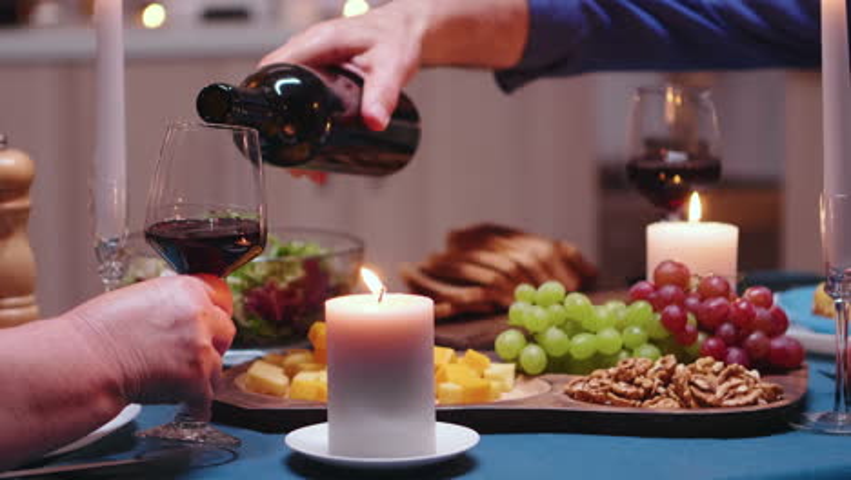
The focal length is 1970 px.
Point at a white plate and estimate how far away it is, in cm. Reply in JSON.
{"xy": [444, 448], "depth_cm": 124.0}
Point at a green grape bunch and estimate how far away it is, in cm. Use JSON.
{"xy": [580, 331], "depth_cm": 147.3}
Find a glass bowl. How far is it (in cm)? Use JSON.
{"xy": [277, 282], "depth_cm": 164.1}
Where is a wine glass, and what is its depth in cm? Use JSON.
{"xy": [206, 220], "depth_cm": 127.7}
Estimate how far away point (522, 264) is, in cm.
175.8
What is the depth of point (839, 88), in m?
1.331
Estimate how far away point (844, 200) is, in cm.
131.9
